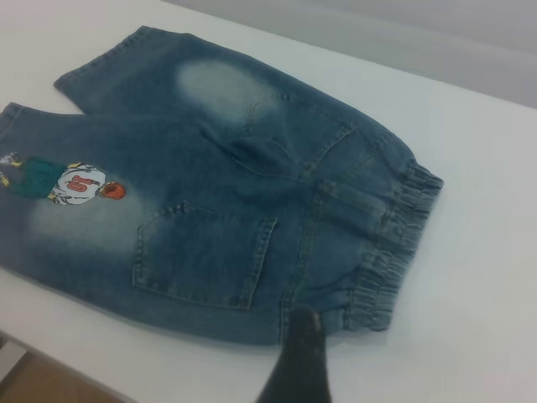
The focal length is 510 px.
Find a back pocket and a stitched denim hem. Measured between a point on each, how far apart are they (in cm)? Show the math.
Back pocket: at (200, 255), depth ≈ 49.4 cm
Stitched denim hem: at (373, 295), depth ≈ 46.9 cm
Difference across the image ≈ 16.6 cm
Depth difference = 49.4 - 46.9 = 2.5 cm
Distance = √(difference across the image² + depth difference²) = √(16.6² + 2.5²) = 16.8 cm
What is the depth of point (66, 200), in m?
0.536
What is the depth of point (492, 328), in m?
0.490
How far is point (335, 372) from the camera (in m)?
0.459
